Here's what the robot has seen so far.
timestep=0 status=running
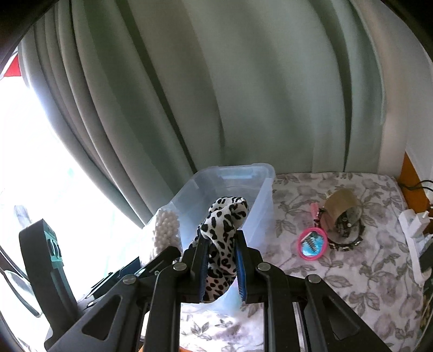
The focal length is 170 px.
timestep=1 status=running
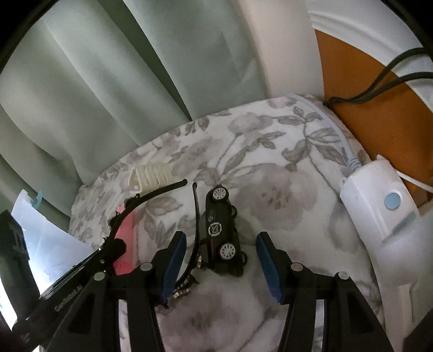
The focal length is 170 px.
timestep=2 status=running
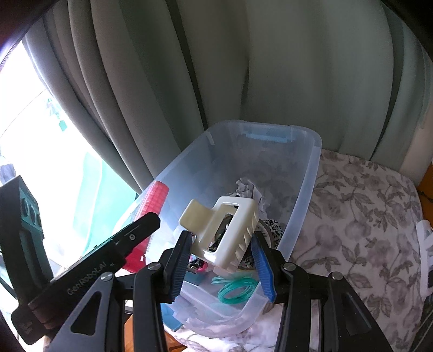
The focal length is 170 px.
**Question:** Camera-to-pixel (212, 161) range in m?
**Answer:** About 0.350 m from the camera.

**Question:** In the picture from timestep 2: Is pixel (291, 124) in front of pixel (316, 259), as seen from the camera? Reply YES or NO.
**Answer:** NO

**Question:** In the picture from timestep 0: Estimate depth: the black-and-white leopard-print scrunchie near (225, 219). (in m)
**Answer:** The camera is 0.111 m from the black-and-white leopard-print scrunchie near (225, 219).

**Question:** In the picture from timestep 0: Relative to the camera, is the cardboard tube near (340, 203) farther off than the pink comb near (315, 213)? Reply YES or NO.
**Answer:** NO

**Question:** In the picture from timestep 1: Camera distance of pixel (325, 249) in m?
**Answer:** I'd say 0.099 m.

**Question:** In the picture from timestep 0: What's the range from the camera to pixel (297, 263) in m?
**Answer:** About 0.297 m.

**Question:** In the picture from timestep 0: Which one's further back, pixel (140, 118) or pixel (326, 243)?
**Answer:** I'd go with pixel (140, 118).

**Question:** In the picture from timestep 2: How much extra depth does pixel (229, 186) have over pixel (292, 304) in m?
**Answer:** It's 0.353 m deeper.

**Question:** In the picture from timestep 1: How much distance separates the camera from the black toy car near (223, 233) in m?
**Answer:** The black toy car near (223, 233) sits about 0.110 m away.

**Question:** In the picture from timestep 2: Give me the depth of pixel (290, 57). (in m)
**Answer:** 0.261 m or so.

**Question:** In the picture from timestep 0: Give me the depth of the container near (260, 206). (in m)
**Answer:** Maybe 0.254 m.

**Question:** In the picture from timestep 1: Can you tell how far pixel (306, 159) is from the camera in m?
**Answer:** Maybe 0.149 m.

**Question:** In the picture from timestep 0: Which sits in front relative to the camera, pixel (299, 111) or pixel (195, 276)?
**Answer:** Pixel (195, 276), I think.

